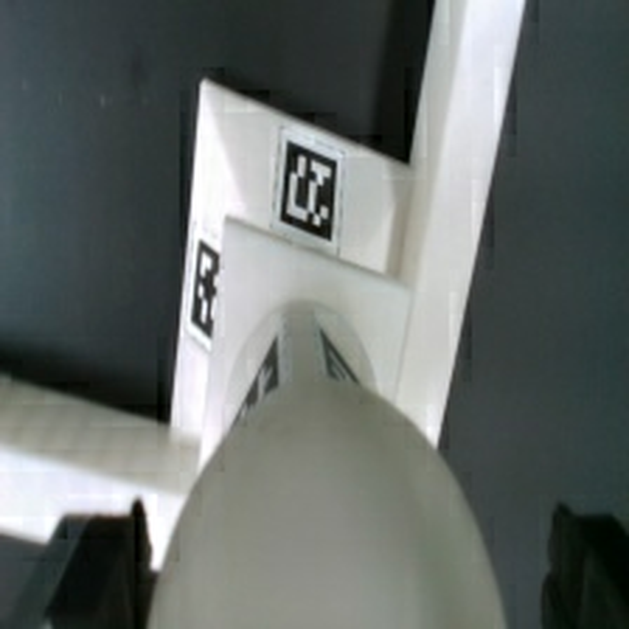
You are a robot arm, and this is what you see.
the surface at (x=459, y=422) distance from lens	215 mm.
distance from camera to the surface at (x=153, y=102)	172 mm.
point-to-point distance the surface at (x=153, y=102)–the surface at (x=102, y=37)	21 mm.
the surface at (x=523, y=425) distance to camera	220 mm.
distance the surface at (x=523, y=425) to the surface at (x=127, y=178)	192 mm.
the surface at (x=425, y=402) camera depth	178 mm.
